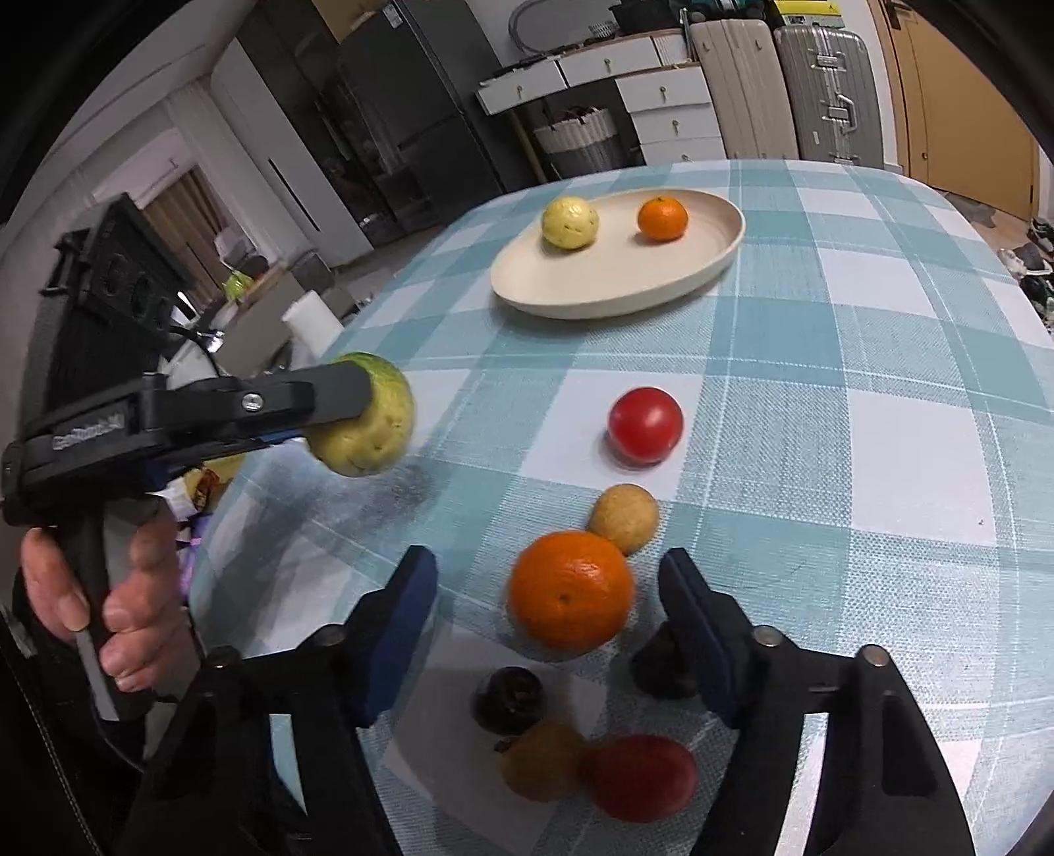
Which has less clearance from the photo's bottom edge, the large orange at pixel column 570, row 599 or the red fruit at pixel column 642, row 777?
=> the red fruit
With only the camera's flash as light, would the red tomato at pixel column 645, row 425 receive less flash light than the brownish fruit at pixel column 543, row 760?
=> yes
